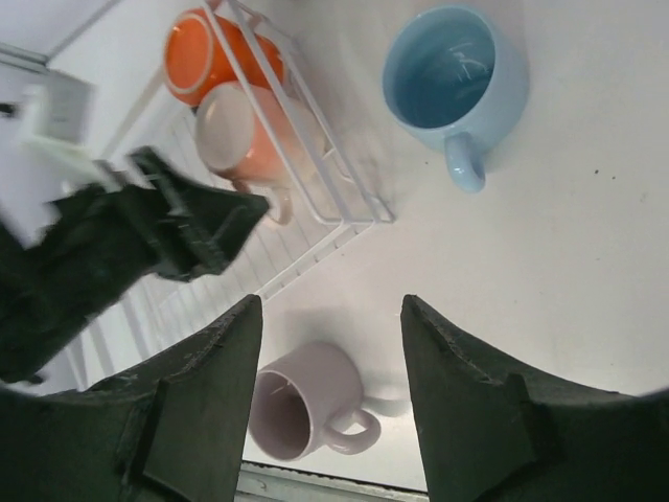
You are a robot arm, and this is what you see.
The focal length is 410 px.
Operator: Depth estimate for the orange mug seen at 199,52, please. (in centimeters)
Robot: 35.8 cm
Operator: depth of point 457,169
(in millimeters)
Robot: 302 mm
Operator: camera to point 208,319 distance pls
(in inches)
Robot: 22.1 in
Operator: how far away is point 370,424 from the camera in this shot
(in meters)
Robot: 0.401 m
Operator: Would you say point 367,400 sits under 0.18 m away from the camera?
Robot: nope
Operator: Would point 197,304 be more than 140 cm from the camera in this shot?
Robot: nope
